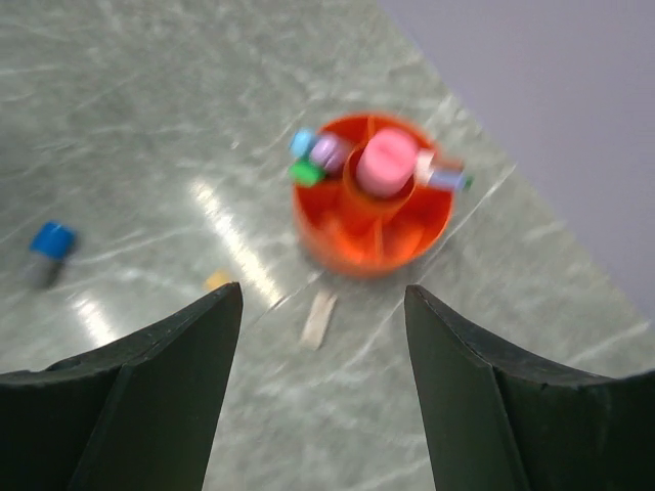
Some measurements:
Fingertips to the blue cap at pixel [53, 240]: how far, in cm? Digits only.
35.4

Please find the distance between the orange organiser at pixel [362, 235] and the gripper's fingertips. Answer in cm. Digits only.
26.0

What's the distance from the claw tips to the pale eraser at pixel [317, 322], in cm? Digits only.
27.2

